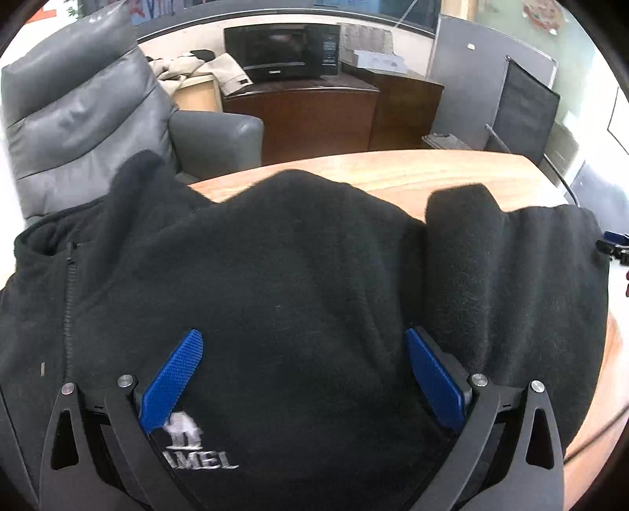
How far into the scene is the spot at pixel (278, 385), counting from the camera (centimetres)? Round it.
12
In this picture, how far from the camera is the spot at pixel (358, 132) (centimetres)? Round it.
106
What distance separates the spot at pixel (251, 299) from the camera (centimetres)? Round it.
14
